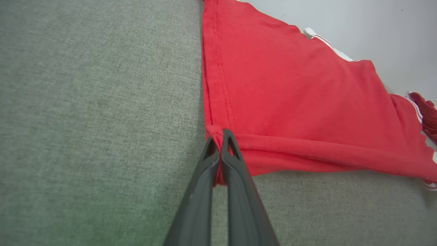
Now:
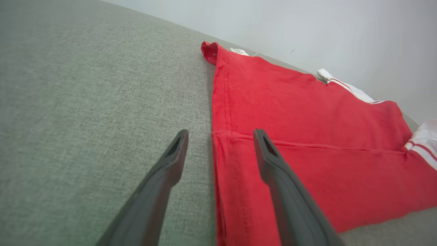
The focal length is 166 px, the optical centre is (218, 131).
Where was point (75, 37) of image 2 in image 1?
out of view
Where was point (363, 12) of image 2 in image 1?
out of view
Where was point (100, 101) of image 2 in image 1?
[97, 9]
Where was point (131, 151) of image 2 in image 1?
[126, 46]
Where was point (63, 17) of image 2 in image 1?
out of view
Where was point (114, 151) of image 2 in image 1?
[111, 44]
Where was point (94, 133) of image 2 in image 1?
[93, 29]
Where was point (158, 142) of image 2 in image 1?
[149, 44]
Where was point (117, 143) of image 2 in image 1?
[114, 38]
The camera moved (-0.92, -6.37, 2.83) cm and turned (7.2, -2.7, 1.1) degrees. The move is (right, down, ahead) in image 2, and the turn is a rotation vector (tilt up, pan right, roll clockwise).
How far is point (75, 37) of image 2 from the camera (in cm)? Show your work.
In image 1: out of view, so can't triangulate
Depth ≈ 16.9 cm
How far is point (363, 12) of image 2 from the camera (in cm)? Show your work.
In image 1: out of view, so can't triangulate
Depth ≈ 44.9 cm
